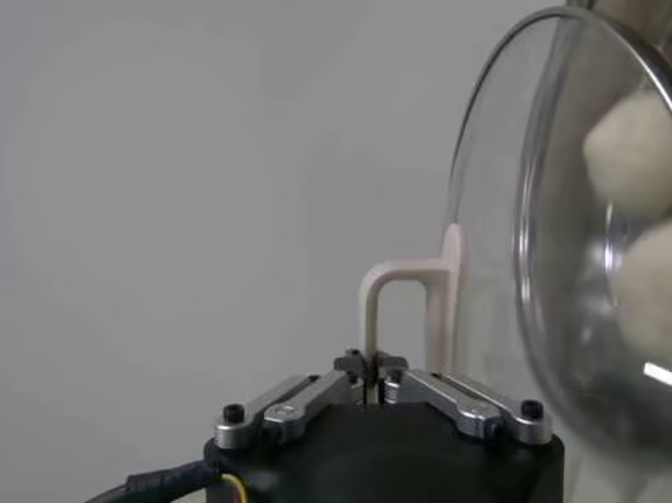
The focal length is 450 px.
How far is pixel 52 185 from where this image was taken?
58.7 cm

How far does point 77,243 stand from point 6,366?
0.706ft

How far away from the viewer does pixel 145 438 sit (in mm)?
645

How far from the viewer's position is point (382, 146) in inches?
21.52

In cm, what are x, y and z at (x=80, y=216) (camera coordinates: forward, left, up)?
(59.3, 33.5, 4.6)

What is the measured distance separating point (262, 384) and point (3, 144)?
457mm

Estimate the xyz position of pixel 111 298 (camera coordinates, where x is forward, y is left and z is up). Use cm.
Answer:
(61.0, 30.3, -6.4)

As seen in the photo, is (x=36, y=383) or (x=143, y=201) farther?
(x=36, y=383)

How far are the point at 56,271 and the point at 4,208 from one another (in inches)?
4.08

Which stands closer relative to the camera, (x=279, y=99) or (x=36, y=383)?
(x=279, y=99)

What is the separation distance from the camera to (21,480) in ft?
2.189

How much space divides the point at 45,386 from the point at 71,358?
0.197 feet

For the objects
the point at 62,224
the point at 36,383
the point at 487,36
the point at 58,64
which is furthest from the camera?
the point at 36,383

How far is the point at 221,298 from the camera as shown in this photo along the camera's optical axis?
59.8 centimetres

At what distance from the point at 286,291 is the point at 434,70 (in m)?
0.327

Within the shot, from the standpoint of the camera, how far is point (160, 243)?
0.592m

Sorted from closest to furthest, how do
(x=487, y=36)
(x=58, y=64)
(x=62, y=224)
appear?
1. (x=487, y=36)
2. (x=58, y=64)
3. (x=62, y=224)

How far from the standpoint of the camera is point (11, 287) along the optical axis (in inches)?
24.25

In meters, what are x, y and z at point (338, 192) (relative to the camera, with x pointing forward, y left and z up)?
(0.561, -0.004, 0.074)

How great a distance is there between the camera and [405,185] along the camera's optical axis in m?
0.553

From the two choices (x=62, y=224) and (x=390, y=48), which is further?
(x=62, y=224)

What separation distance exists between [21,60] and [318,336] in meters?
0.506

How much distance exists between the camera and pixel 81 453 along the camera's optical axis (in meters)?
0.655
